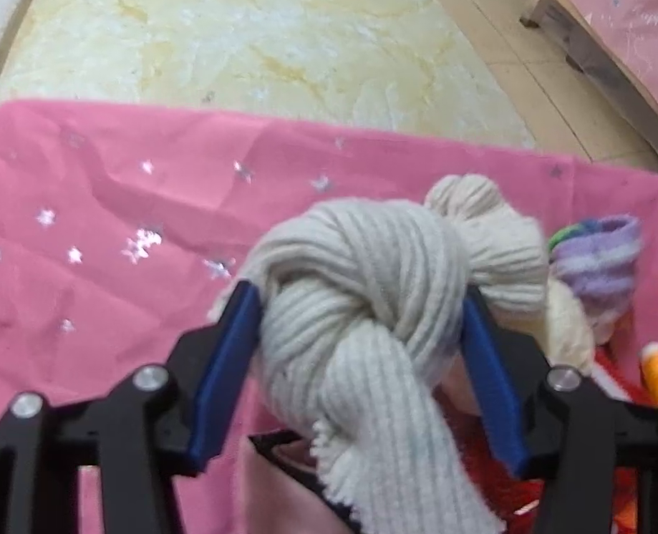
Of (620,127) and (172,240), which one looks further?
(620,127)

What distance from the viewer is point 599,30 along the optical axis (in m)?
1.222

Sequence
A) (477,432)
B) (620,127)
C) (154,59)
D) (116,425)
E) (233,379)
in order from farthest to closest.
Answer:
(620,127), (154,59), (477,432), (233,379), (116,425)

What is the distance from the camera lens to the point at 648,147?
1353 millimetres

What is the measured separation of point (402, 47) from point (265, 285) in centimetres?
153.2

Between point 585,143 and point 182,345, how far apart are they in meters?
1.593

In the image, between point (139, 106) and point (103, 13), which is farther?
point (103, 13)

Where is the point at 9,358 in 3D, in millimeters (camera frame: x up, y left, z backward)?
(-46, 137, -151)

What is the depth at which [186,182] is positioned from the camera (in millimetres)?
196

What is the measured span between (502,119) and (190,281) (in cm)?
138.4

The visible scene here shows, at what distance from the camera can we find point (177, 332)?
0.557 ft

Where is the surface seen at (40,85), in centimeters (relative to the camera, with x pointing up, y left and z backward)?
(56.3, 100.4, -117.8)

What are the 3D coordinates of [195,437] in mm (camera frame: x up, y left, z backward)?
(-32, 24, -74)

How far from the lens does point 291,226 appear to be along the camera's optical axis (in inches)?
4.82

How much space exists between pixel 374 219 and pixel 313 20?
1.585 meters

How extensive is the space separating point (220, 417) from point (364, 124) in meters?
1.236

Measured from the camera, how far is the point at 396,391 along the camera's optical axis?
0.095 meters

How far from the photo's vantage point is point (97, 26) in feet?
4.325

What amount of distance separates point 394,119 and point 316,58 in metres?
0.354

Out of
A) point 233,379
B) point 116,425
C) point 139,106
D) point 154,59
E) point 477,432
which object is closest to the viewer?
point 116,425

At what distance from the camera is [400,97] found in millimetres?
1298

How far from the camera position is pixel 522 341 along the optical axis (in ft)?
0.300
